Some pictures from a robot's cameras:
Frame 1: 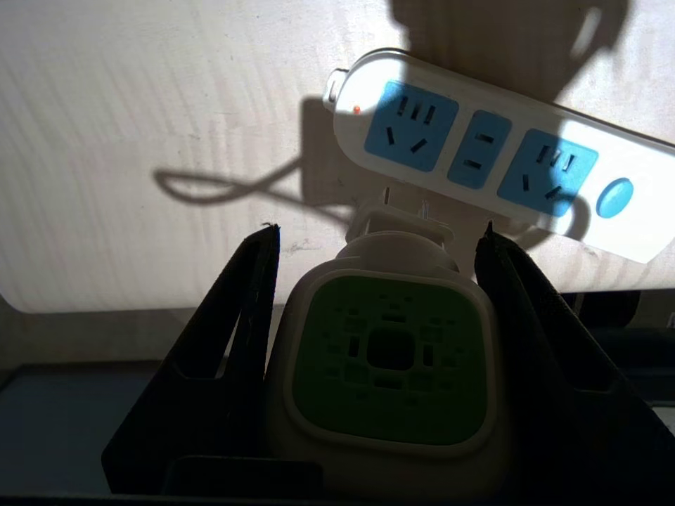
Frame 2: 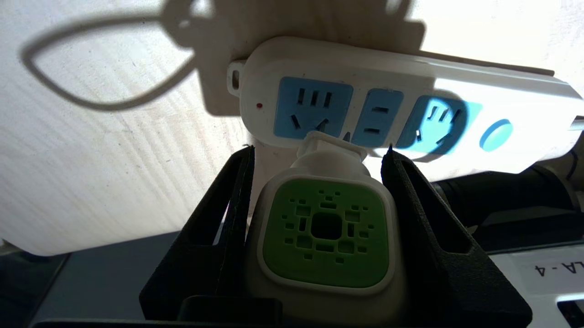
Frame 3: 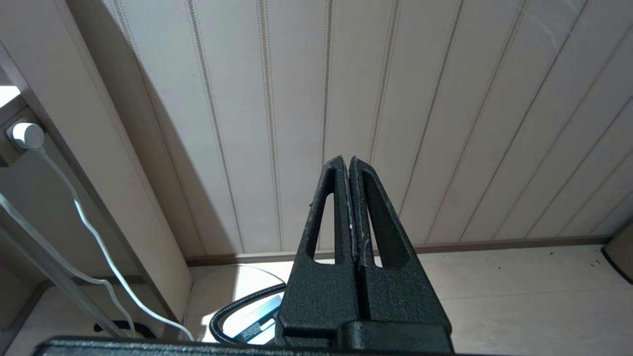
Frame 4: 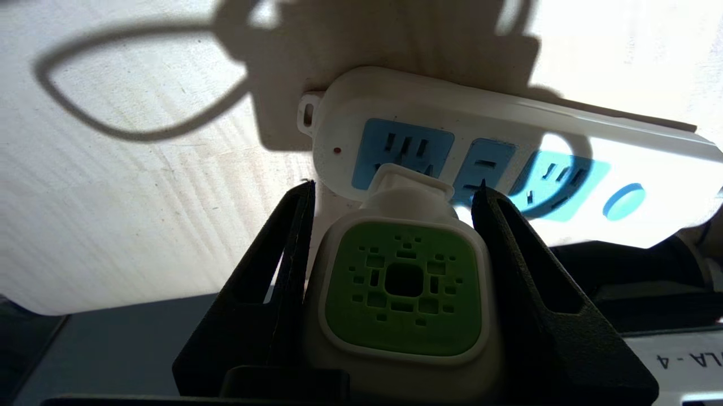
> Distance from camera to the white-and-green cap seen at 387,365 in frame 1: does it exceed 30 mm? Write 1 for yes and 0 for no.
1
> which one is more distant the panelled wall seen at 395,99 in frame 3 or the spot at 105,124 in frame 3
The panelled wall seen at 395,99 in frame 3
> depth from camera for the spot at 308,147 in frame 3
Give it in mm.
804 mm
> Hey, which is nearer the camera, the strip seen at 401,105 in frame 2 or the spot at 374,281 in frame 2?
The spot at 374,281 in frame 2
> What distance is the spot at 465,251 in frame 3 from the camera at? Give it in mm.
1123 mm
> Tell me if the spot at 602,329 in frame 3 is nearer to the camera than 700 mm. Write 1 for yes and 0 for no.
0
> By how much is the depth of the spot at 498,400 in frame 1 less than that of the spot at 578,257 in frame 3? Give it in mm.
1040 mm
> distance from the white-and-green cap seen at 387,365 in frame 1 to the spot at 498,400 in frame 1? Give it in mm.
20 mm
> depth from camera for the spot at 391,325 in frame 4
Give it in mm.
76 mm
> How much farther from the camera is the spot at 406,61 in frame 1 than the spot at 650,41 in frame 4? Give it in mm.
53 mm
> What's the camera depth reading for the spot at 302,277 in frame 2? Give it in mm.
74 mm
